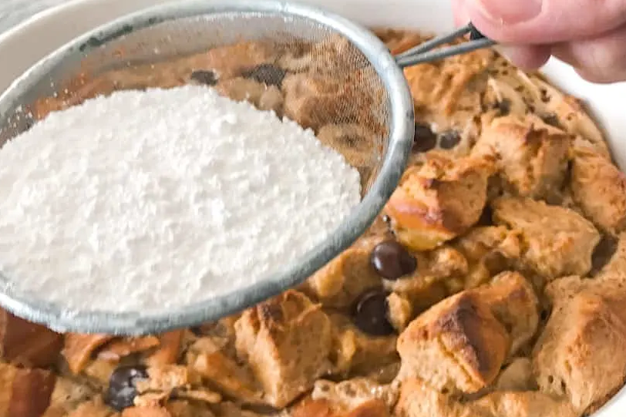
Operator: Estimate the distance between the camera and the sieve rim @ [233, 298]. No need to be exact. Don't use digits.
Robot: three hundred two millimetres
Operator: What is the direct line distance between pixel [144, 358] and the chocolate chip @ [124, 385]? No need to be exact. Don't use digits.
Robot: eleven millimetres
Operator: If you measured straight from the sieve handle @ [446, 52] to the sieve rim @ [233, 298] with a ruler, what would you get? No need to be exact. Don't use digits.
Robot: ninety millimetres
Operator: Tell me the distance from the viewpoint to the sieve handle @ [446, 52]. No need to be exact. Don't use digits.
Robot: three hundred twenty-three millimetres
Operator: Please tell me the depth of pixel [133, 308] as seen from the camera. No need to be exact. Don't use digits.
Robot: three hundred six millimetres
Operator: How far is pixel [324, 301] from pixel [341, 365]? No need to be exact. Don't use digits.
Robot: twenty-one millimetres
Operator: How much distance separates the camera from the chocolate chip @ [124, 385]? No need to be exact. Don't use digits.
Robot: three hundred thirty-four millimetres
